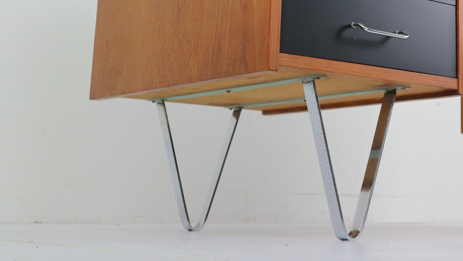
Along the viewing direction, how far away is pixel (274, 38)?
5.3 ft.

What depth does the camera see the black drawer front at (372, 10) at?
5.7 ft.

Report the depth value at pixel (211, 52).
5.7 ft.

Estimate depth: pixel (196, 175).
8.0 ft.

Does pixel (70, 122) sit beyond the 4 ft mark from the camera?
Yes.

